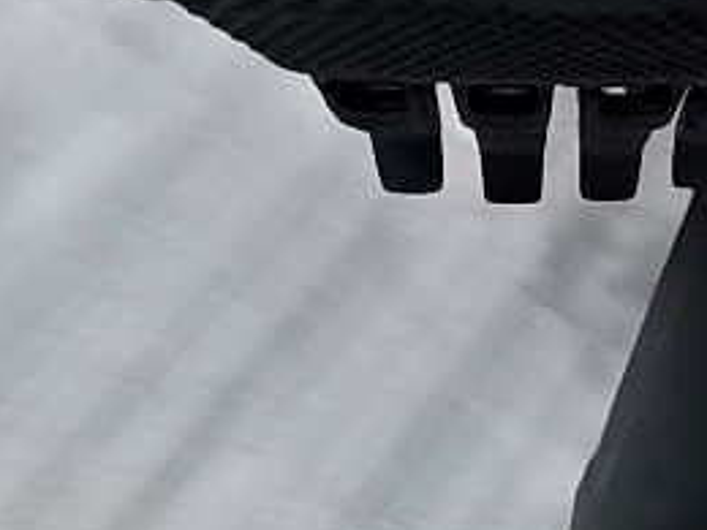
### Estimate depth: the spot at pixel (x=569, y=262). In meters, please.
Approximately 0.625 meters.

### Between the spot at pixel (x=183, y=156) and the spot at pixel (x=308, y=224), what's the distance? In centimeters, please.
12.2 centimeters

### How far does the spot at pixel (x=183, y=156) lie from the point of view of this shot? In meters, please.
About 0.728 meters.

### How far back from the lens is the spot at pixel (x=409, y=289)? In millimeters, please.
The camera is 650 millimeters from the spot at pixel (x=409, y=289).

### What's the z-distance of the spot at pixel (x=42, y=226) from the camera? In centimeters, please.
Approximately 73.1 centimeters.

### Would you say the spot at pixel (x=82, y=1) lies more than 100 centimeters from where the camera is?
No.

